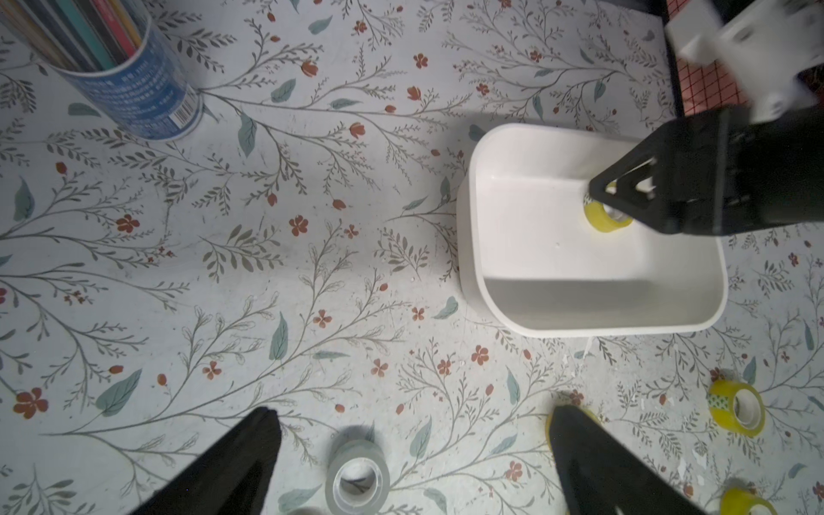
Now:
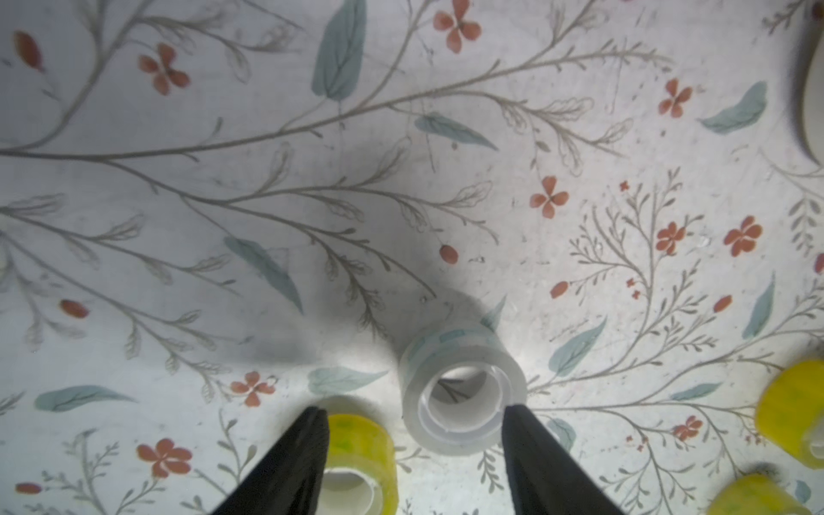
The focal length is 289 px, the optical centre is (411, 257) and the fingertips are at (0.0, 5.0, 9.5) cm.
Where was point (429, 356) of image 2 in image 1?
[335, 465]
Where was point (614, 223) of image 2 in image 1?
[414, 369]
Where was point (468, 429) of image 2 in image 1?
[365, 503]
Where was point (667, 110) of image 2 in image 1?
[417, 318]
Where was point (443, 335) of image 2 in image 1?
[342, 451]
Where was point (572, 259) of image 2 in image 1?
[400, 392]
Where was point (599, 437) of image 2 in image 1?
[460, 494]
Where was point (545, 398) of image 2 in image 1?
[416, 475]
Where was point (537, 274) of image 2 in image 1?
[386, 404]
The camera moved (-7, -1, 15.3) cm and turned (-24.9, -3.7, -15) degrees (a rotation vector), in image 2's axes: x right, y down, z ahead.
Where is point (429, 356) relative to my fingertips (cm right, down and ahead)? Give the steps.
Same point in image 1: (335, 465)
Lens distortion: small
With the camera's turn undone = (335, 465) rotated by (24.9, 3.7, 15) degrees = (338, 293)
Parallax in x = 338 - 429 = -91 px
Pixels from centre = 338 - 411 = -73 px
Depth = (focal length * move right - pixels from centre * move ahead) / parallax = (289 * (-7) - (-73) * 15.3) / (-91) = (-2023 - (-1116.9)) / (-91) = -906.1 / (-91) = 10.0 cm
Right of the camera ≈ 0.6 cm
Down from the camera ≈ 3.2 cm
From the fingertips = (right, down, depth) - fingertips = (0.6, 3.2, 10.0) - (0.0, 5.0, 9.5) = (0.6, -1.8, 0.5) cm
Between the fingers? maybe
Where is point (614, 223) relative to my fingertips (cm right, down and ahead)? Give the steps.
Same point in image 1: (414, 369)
Lens distortion: small
With the camera's turn undone = (414, 369) rotated by (24.9, 3.7, 15) degrees = (421, 239)
Parallax in x = 421 - 614 = -193 px
Pixels from centre = 421 - 411 = 10 px
Depth = (focal length * move right - pixels from centre * move ahead) / parallax = (289 * (-7) - 10 * 15.3) / (-193) = (-2023 - 153) / (-193) = -2176 / (-193) = 11.3 cm
Right of the camera = (x - centre x) * depth / focal length = (614 - 411) * 11.3 / 289 = 7.9 cm
Down from the camera = (y - centre y) * depth / focal length = (223 - 257) * 11.3 / 289 = -1.3 cm
From the fingertips = (right, down, depth) - fingertips = (7.9, -1.3, 11.3) - (0.0, 5.0, 9.5) = (7.9, -6.3, 1.8) cm
Between the fingers? no
